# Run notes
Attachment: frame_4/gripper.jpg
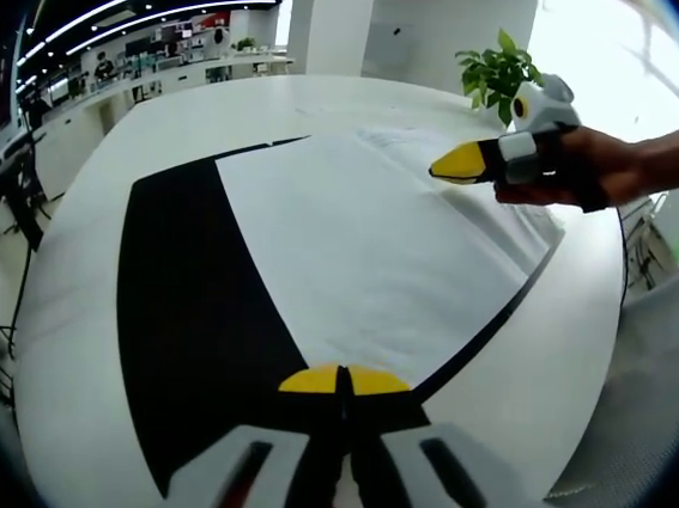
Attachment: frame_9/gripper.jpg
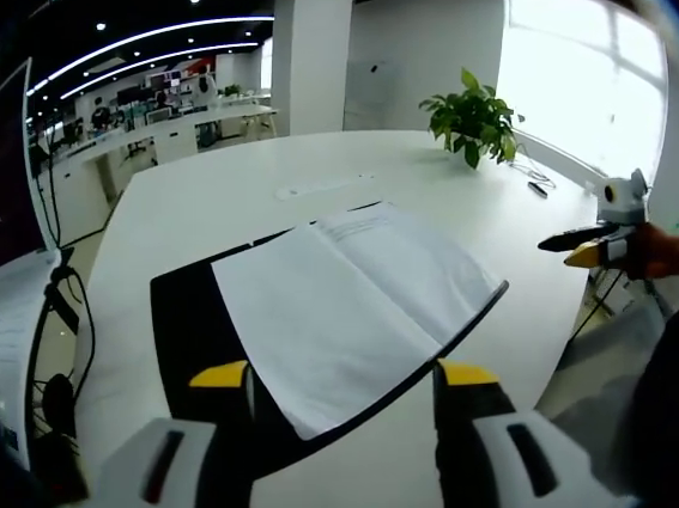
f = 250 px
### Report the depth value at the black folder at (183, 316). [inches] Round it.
11 inches.

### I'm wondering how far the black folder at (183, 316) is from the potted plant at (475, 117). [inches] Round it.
About 39 inches, straight-line.

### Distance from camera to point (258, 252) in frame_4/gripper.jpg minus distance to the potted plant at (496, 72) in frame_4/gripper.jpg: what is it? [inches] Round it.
Roughly -15 inches.

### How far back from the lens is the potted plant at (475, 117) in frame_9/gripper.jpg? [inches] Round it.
28 inches.

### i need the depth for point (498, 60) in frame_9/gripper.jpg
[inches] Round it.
That's 60 inches.

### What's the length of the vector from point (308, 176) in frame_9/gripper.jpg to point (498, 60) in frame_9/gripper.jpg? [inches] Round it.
Approximately 98 inches.

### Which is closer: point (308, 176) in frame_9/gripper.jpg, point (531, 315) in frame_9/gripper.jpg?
Point (531, 315) in frame_9/gripper.jpg is in front.

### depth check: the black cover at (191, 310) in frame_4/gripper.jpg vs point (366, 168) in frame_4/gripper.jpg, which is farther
Point (366, 168) in frame_4/gripper.jpg, I'd say.

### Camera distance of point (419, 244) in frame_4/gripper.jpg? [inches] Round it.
That's 8 inches.

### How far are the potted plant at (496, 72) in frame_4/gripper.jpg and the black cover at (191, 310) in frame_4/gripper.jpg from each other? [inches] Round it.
About 39 inches apart.

